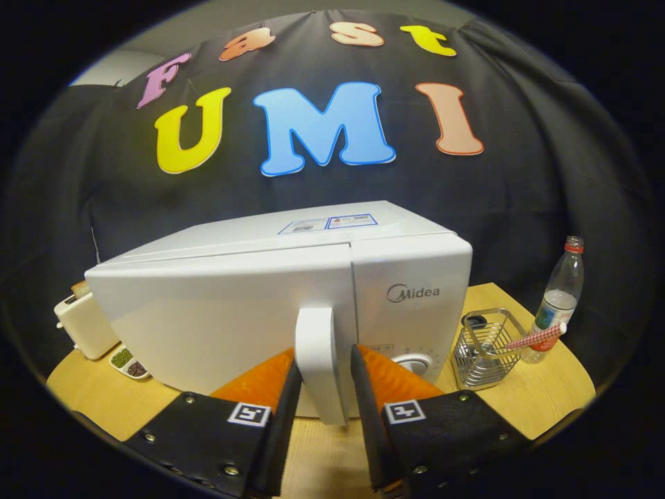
Where in the image can you see the vertical white door handle? 318,360
Where in the image do you see the round knob, and how far from the camera (in m)? 415,364, 0.131 metres
Do you have the white microwave in sight? Yes or no? yes
